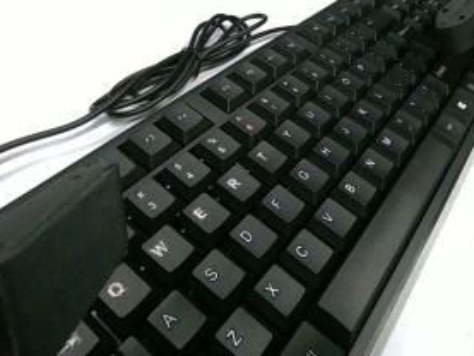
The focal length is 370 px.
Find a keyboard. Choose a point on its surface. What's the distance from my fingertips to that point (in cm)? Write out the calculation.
Where the fingertips would meet: at (305, 171), depth ≈ 11.2 cm
Keyboard: at (291, 170), depth ≈ 15.8 cm
Forward = object depth − fingertip depth = 15.8 − 11.2 = 4.6 cm
Right of the fingertips ≈ -0.2 cm
Down from the fingertips ≈ 0.2 cm
Distance = √(forward² + right² + down²) = √(4.6² + (-0.2)² + 0.2²) = 4.6 cm
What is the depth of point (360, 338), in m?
0.122
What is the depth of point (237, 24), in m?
0.248
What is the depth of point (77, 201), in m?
0.066
